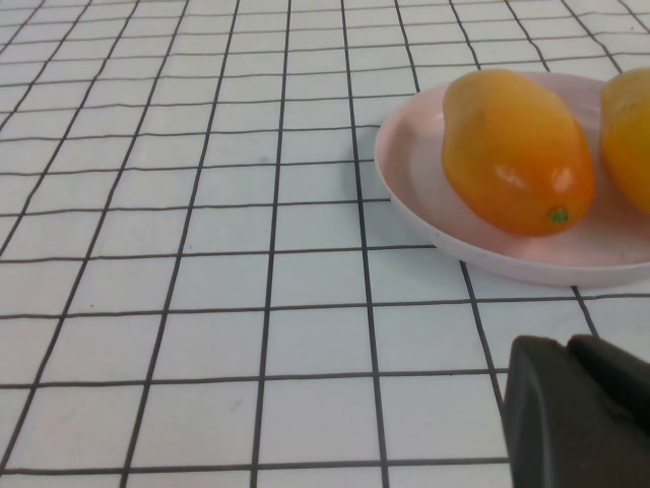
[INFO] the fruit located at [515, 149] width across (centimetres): 6.9
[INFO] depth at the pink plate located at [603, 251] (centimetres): 30.9
